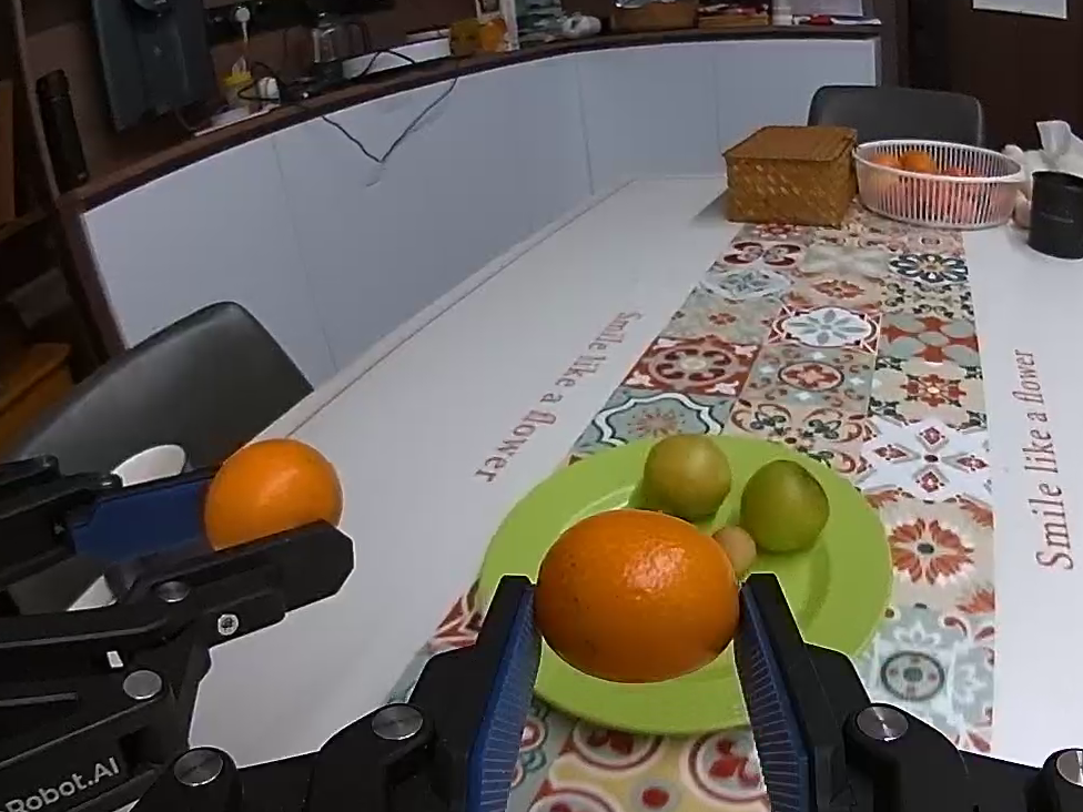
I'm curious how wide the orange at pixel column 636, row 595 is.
roughly 1.3 inches

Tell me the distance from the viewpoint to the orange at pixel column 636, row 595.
roughly 4.1 inches

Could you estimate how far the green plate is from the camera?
roughly 13.2 inches

